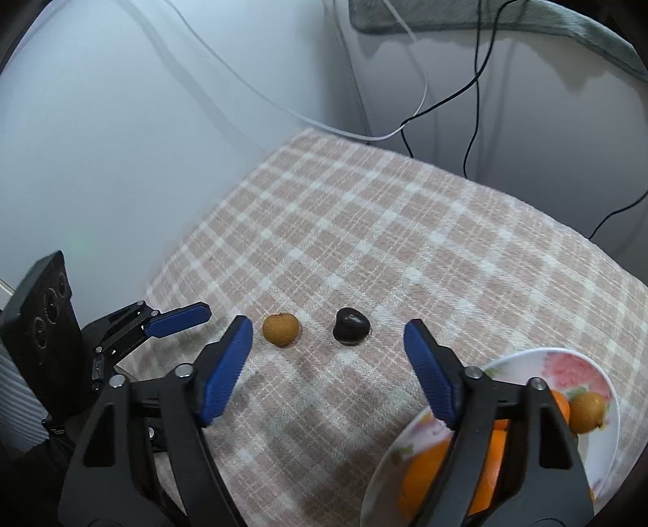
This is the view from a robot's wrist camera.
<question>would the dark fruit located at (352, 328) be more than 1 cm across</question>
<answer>Yes</answer>
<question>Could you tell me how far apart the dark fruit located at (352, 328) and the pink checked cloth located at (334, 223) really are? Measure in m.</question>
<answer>0.105 m</answer>
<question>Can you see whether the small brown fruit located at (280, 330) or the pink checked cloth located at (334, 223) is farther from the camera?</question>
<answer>The pink checked cloth</answer>
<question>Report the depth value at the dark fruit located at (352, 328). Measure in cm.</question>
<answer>15.8 cm</answer>
